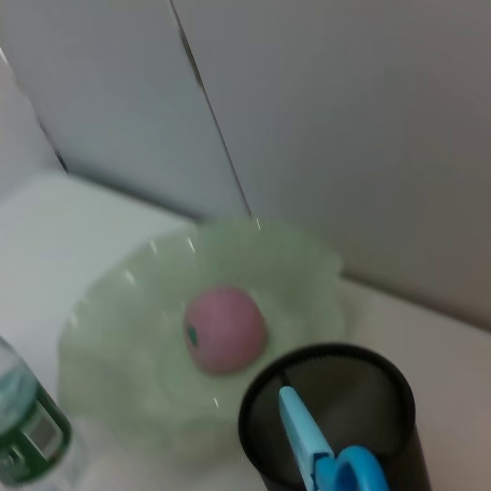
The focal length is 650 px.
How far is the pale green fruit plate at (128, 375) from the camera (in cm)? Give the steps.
True size ~ 20.1 cm
Edge pixels: (91, 418), (306, 235)
Size in pixels = sqrt((306 - 91)**2 + (418 - 235)**2) = 282 px
Distance from the camera = focal length * true size / size in pixels = 650 * 20.1 / 282 = 46.3 cm
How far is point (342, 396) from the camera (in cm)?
33.3
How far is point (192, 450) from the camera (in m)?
0.43
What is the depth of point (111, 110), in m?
0.68
